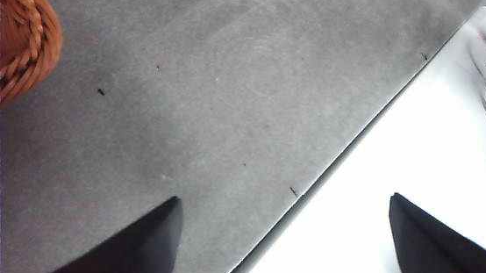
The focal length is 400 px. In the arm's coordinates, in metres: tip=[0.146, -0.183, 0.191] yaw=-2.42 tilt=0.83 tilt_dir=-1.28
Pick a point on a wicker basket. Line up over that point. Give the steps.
Wicker basket: at (30, 26)
Going straight down, the gripper lands at: (185, 240)
Gap right in the picture ≈ -0.101 m
Gap up in the picture ≈ 0.099 m
Picture right, in the arm's axes = (cos(yaw), sin(yaw)) = (cos(-2.42), sin(-2.42)) = (-0.751, -0.661)
Picture up, in the arm's axes = (-sin(yaw), cos(yaw)) = (0.661, -0.751)
Move = gap right × picture right + gap up × picture up = -0.101 × (-0.751, -0.661) + 0.099 × (0.661, -0.751) = (0.141, -0.008) m
Goal = tip + move = (0.146, -0.183) + (0.141, -0.008) = (0.287, -0.191) m
Length of the move = √(0.141² + (-0.008)²) = 0.141 m
Lined up before moving (within 0.02 m)? 0.141 ≥ 0.02, so no
